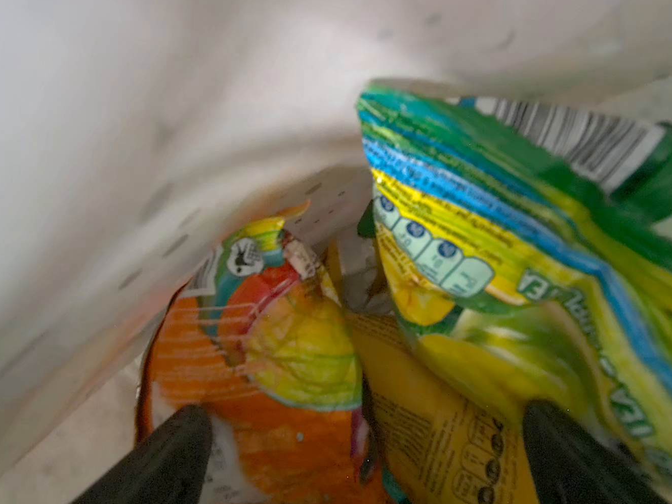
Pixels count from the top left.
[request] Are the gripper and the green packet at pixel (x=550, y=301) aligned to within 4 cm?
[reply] no
